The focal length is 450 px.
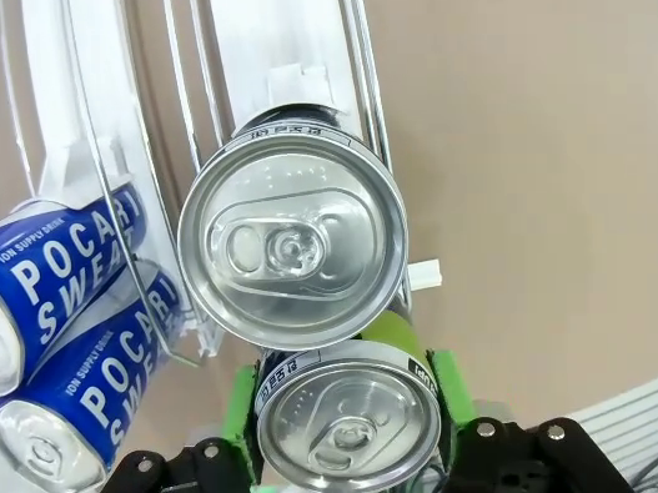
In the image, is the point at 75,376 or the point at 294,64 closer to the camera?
the point at 75,376

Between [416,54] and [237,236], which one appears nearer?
[237,236]

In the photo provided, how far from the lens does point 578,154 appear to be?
0.24m

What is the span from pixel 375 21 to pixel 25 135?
0.711ft

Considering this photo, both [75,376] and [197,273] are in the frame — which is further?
[75,376]

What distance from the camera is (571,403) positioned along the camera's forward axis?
1.015 feet

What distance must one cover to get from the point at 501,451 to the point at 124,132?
0.23 meters

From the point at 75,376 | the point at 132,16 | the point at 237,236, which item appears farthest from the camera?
the point at 132,16

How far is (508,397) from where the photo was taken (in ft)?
0.99

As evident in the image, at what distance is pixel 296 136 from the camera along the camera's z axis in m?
0.11

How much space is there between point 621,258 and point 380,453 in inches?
9.52

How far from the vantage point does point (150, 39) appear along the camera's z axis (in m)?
0.21

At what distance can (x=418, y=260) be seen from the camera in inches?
10.40

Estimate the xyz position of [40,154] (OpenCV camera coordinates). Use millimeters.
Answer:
(-176, -57, 233)

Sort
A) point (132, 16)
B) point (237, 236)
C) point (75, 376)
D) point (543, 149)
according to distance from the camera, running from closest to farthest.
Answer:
point (237, 236) → point (75, 376) → point (132, 16) → point (543, 149)

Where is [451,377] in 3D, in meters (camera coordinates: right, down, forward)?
(0.036, 0.039, 0.127)

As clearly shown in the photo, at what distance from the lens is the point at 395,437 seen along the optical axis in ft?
0.41

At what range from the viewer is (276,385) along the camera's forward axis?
12.4 centimetres

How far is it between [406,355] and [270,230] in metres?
0.05

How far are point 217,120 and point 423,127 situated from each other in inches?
4.40

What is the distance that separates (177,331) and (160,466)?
0.556ft

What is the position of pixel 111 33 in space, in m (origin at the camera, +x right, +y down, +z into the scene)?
(-0.120, -0.118, 0.210)

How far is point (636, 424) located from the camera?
505mm
